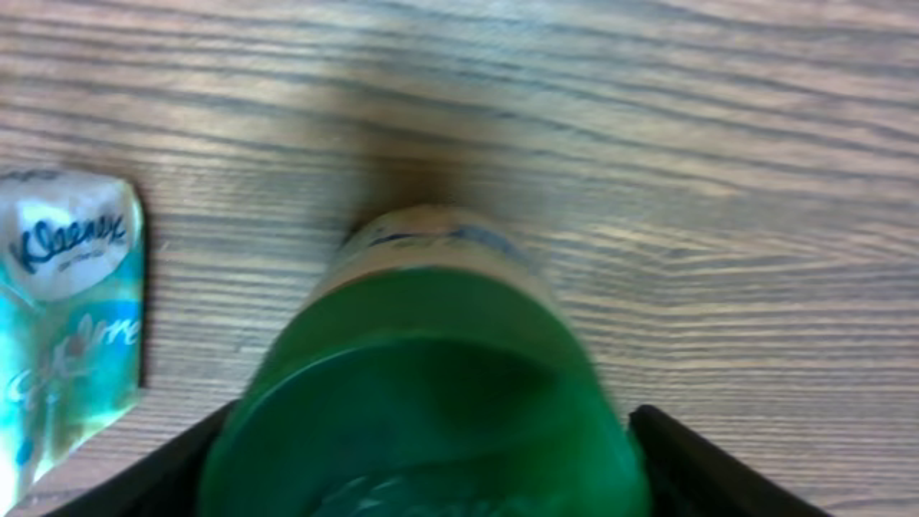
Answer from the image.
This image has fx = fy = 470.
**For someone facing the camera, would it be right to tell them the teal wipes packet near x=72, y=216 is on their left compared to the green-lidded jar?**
No

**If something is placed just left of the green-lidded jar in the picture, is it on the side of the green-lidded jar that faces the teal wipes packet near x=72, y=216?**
Yes

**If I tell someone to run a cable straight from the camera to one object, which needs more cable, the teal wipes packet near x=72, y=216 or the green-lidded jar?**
The teal wipes packet

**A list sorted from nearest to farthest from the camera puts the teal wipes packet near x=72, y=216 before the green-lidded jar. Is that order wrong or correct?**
Wrong

